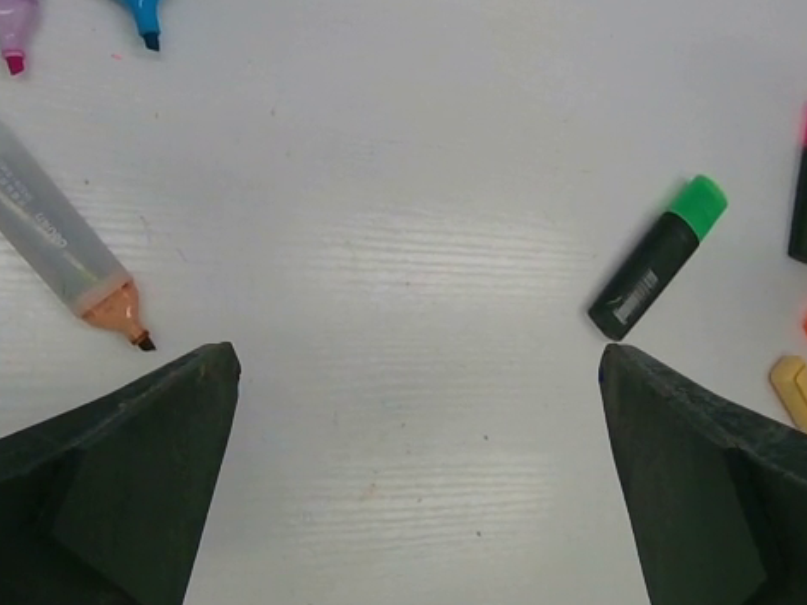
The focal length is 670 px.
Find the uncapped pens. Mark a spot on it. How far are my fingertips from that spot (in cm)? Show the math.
Where the fingertips would meet: at (417, 356), depth ≈ 14.9 cm
Uncapped pens: at (40, 226), depth ≈ 23.2 cm
Forward = object depth − fingertip depth = 23.2 − 14.9 = 8.3 cm
Right of the fingertips ≈ -13.5 cm
Down from the fingertips ≈ -3.6 cm
Total distance = √(forward² + right² + down²) = √(8.3² + (-13.5)² + (-3.6)²) = 16.3 cm
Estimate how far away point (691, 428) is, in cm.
9.7
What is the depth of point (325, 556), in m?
0.281
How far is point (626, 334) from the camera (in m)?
0.342
